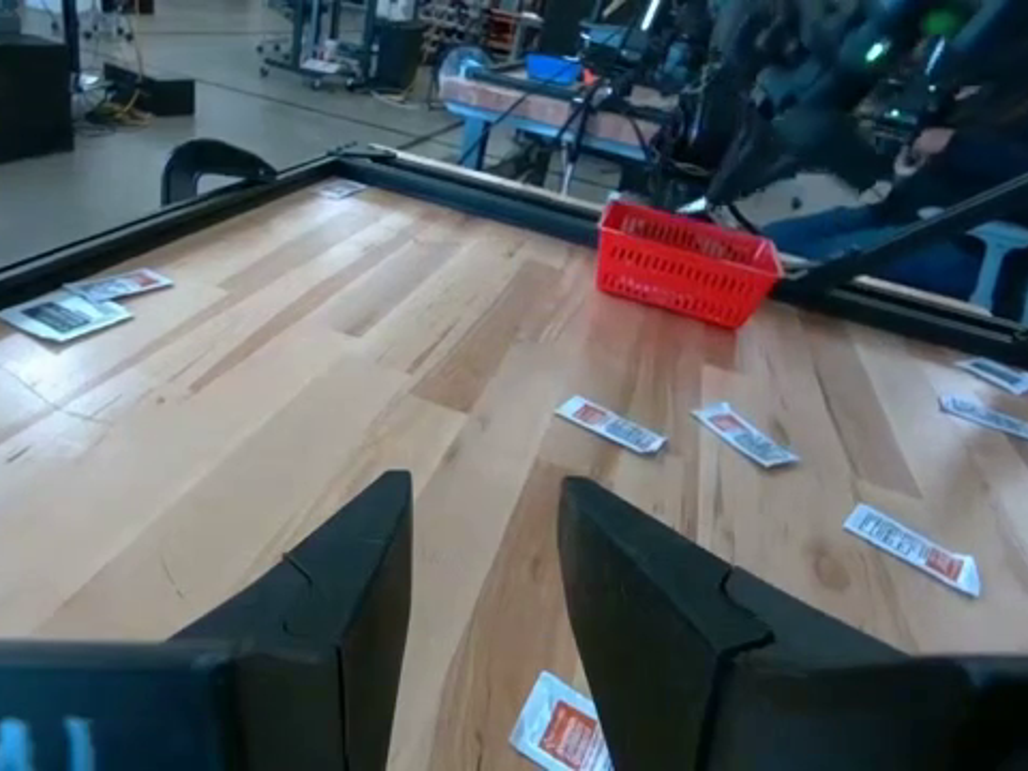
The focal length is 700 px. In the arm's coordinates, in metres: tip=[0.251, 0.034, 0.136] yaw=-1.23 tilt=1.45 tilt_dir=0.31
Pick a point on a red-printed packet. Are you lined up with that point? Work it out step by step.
Red-printed packet: at (555, 735)
Going straight down, the gripper lands: below the image
Gap right in the image ≈ 0.059 m
Gap up in the image ≈ 0.069 m
Image right, in the arm's axes = (cos(yaw), sin(yaw)) = (cos(-1.23), sin(-1.23)) = (0.334, -0.942)
Image up, in the arm's axes = (-sin(yaw), cos(yaw)) = (0.942, 0.334)
Move = gap right × image right + gap up × image up = 0.059 × (0.334, -0.942) + 0.069 × (0.942, 0.334) = (0.085, -0.033) m
Target = tip + move = (0.251, 0.034) + (0.085, -0.033) = (0.336, 0.001) m
Length of the move = √(0.085² + (-0.033)²) = 0.091 m
Lined up (within 0.02 m)? 0.091 ≥ 0.02, so no
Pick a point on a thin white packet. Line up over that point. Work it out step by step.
Thin white packet: at (947, 566)
Going straight down, the gripper lands: below the image
Gap right in the image ≈ 0.287 m
Gap up in the image ≈ 0.189 m
Image right, in the arm's axes = (cos(yaw), sin(yaw)) = (cos(-1.23), sin(-1.23)) = (0.334, -0.942)
Image up, in the arm's axes = (-sin(yaw), cos(yaw)) = (0.942, 0.334)
Move = gap right × image right + gap up × image up = 0.287 × (0.334, -0.942) + 0.189 × (0.942, 0.334) = (0.274, -0.207) m
Target = tip + move = (0.251, 0.034) + (0.274, -0.207) = (0.525, -0.173) m
Length of the move = √(0.274² + (-0.207)²) = 0.343 m
Already lined up (within 0.02 m)? 0.343 ≥ 0.02, so no
